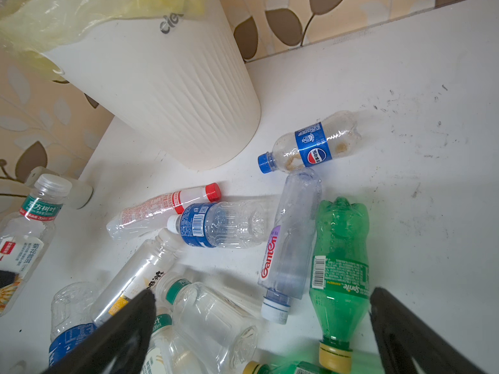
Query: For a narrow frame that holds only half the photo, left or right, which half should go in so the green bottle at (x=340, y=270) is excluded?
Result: left
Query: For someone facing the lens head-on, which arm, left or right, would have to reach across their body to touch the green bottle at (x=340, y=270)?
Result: right
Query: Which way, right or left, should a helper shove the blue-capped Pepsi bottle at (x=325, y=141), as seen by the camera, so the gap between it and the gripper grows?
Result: right
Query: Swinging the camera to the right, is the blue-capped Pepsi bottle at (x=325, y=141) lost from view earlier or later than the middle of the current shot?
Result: later
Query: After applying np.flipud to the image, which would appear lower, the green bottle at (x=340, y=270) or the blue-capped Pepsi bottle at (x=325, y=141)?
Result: the blue-capped Pepsi bottle
